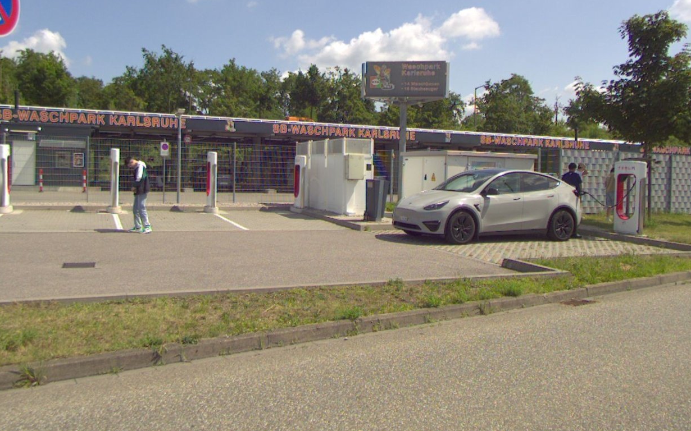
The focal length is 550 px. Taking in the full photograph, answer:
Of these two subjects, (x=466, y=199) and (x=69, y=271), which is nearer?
(x=69, y=271)

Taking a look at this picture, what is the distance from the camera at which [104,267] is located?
8048 millimetres

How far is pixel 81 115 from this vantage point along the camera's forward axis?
1058 inches

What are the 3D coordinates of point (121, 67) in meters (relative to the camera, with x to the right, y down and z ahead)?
(-29.49, -18.59, 69.01)

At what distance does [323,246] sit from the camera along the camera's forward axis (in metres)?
10.6

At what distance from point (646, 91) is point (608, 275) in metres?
8.84

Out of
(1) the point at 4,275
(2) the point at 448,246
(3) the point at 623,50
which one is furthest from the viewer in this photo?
(3) the point at 623,50

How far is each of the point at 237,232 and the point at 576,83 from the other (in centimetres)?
1062

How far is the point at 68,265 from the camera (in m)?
8.22

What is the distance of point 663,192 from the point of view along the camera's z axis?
21194 millimetres

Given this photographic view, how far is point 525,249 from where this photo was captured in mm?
11317

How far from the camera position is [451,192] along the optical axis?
12.3 m

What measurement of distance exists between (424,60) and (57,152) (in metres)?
19.0

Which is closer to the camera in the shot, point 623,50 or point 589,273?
point 589,273

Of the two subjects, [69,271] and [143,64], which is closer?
[69,271]

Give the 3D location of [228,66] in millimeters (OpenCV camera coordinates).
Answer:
(-16479, -20061, 75244)

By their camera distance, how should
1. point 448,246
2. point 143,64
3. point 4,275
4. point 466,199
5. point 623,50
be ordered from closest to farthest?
1. point 4,275
2. point 448,246
3. point 466,199
4. point 623,50
5. point 143,64

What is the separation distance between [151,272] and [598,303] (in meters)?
5.82

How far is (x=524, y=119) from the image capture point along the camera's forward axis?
70.7 metres

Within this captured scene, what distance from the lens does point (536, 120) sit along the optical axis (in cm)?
7596

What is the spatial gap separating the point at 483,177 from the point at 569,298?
5531mm

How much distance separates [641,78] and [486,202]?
6.38m

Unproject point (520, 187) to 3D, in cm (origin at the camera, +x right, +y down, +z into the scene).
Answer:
(395, -65, 1313)
